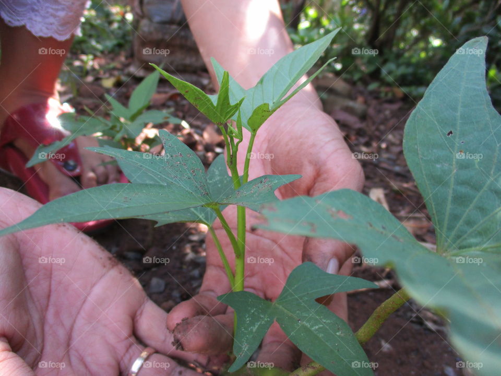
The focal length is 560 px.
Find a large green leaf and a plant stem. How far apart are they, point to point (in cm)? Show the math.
Large green leaf: pixel (275, 82), depth: about 28.7 cm
Plant stem: pixel (243, 226), depth: about 30.1 cm
Difference across the image: about 7.7 cm
Depth difference = 30.1 - 28.7 = 1.4 cm
Distance = sqrt(difference across the image^2 + depth difference^2) = sqrt(7.7^2 + 1.4^2) = 7.8 cm
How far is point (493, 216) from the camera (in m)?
0.26
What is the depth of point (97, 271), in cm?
37.9
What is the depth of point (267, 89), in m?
0.29
